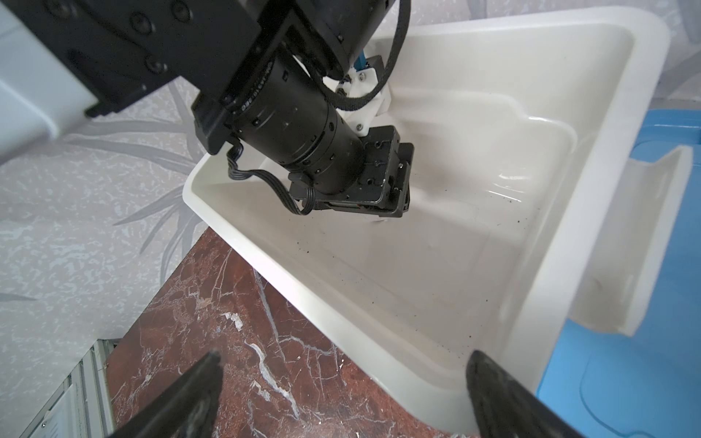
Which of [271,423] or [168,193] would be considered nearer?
[271,423]

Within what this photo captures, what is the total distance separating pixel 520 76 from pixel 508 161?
0.09 m

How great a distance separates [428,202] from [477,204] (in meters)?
0.06

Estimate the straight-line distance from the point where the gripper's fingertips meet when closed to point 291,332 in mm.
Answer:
262

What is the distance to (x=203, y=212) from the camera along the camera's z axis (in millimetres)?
235

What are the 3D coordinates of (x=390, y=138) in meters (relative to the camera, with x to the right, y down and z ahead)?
(0.039, -0.062, 0.199)

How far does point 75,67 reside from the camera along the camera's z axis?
8.2cm

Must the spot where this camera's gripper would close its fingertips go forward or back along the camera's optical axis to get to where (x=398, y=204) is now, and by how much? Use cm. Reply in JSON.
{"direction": "forward", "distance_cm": 11.1}

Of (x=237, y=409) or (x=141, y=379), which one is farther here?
(x=141, y=379)

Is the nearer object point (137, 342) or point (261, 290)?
point (261, 290)

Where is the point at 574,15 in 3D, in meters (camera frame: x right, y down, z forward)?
(0.145, -0.119, 0.154)

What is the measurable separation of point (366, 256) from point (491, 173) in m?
0.17

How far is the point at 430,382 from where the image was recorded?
0.339ft

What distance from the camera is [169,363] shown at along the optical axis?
0.40 m

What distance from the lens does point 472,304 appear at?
10.04 inches

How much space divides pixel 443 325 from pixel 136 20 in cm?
29.8

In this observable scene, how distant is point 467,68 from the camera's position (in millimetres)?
210

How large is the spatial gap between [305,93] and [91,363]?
66.8 cm

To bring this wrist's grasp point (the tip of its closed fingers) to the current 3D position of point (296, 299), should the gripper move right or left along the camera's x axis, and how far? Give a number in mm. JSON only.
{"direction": "left", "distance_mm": 26}

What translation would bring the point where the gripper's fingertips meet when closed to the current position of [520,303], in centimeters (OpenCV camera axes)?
(7.8, -1.7, 1.1)

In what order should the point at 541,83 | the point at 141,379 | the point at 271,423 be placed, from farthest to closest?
the point at 141,379 → the point at 271,423 → the point at 541,83

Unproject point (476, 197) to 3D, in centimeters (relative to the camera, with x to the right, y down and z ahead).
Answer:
(16.6, -2.7, 30.2)

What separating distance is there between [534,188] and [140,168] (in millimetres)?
617

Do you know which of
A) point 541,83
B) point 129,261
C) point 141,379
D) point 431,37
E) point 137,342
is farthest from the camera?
point 129,261

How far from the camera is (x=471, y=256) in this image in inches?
10.85

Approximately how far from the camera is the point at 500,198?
29.0 centimetres

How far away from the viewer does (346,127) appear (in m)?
0.18
